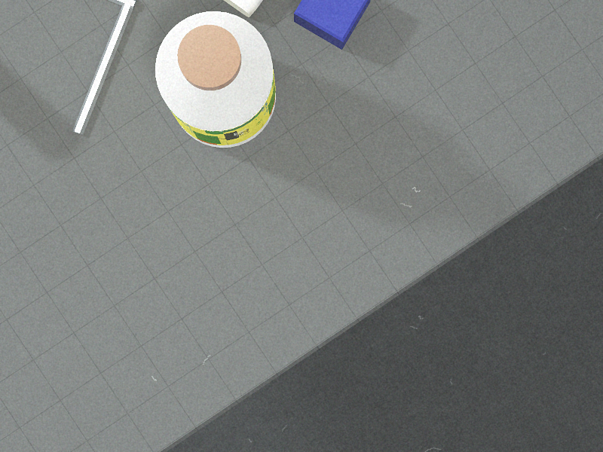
Tell me the distance from the camera to the bottle @ <217, 78>. Roughly is fine.
Depth: 33 in.
Tell me if the spot at <240, 38> is farther away than the spot at <505, 279>.
No
Looking at this photo, what's the depth of the spot at <206, 138>? Roughly is fine.
About 37 in.
